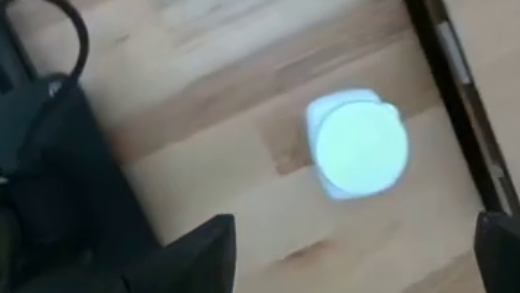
- Quick one: depth of the blue label at (355, 145) in centimeters?
- About 19.9cm.
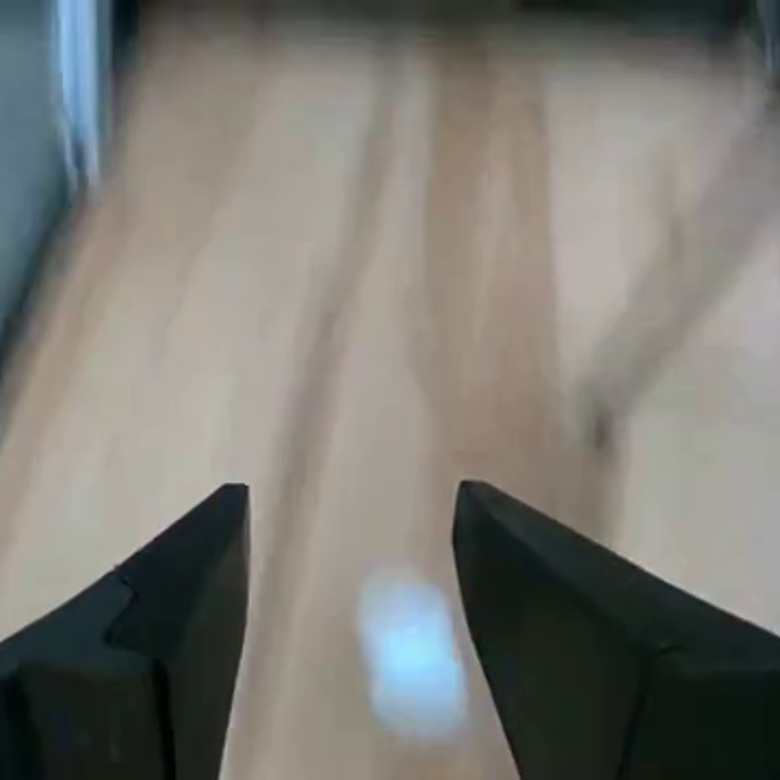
- Quick one: depth of the white cap at (408, 638) in centimeters?
- About 24.9cm.
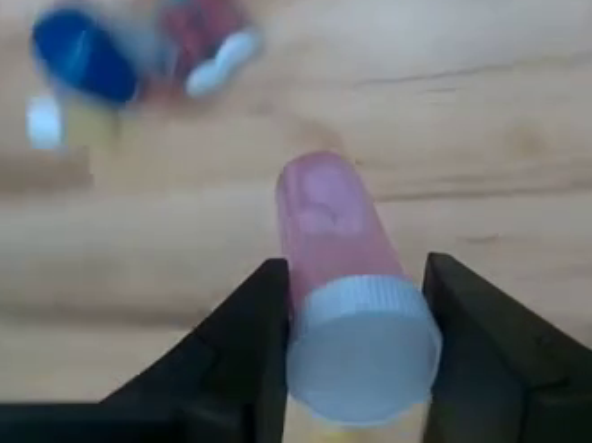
- Quick one: depth of the pink medicine bottle at (341, 307) in centimeters?
- About 8.7cm.
